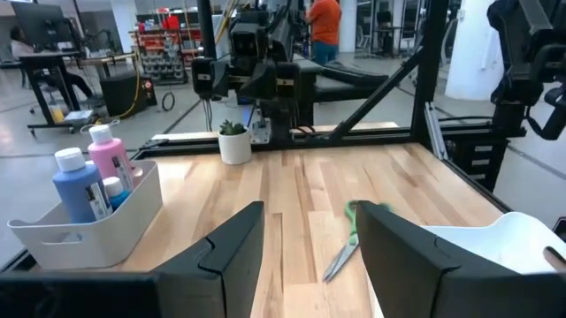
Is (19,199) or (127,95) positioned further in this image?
(127,95)

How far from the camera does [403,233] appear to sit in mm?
77

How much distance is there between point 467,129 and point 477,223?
39.7cm

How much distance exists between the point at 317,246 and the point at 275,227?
0.256 feet

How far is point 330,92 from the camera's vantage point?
3.677 ft

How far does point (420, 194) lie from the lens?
1.701 feet

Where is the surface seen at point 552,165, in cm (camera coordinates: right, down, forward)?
(204.5, 3.1, 217.2)

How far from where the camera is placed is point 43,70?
11.048 ft

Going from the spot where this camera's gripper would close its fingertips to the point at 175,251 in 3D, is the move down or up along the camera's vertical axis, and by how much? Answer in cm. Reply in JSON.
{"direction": "down", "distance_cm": 11.2}

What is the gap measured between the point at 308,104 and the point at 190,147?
46.7 cm

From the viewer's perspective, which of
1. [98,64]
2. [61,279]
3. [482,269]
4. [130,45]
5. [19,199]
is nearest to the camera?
[61,279]

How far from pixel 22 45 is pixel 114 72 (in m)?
1.094

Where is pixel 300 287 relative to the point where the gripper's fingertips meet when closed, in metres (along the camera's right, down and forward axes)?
(0.008, 0.133, 0.234)

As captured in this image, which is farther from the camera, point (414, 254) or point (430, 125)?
point (430, 125)

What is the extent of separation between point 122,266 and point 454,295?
44.3 cm

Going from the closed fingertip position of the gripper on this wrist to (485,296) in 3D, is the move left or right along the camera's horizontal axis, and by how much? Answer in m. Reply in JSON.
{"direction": "right", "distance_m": 0.023}

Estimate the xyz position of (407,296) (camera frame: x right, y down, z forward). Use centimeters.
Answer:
(3.1, 3.4, 7.2)

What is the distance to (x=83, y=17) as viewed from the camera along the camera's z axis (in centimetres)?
421.5

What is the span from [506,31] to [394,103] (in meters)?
2.765

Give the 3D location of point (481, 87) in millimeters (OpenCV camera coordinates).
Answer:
(2443, -931, 3534)

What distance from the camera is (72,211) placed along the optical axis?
0.360 metres

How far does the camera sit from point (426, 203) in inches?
19.37

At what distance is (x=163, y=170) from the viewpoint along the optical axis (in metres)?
0.661

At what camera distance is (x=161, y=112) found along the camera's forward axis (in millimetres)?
3849

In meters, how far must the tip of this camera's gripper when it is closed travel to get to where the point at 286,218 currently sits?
0.372

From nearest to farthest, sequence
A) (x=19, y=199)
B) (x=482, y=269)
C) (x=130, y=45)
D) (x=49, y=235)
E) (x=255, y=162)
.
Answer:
(x=482, y=269) → (x=49, y=235) → (x=255, y=162) → (x=19, y=199) → (x=130, y=45)
